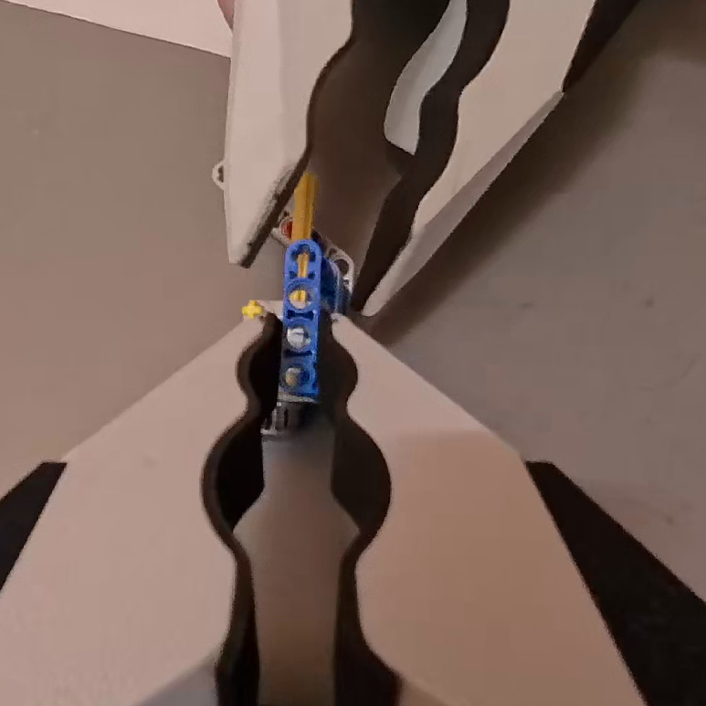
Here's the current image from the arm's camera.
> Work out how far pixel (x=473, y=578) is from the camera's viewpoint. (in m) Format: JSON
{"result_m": 0.080}
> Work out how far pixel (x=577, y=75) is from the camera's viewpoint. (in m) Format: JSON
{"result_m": 0.170}
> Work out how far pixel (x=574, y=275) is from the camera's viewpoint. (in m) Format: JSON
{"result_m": 0.213}
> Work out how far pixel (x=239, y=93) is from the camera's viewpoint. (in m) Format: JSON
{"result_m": 0.149}
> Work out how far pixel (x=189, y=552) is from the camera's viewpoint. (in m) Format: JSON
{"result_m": 0.081}
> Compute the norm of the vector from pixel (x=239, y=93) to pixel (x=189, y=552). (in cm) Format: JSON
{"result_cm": 10.1}
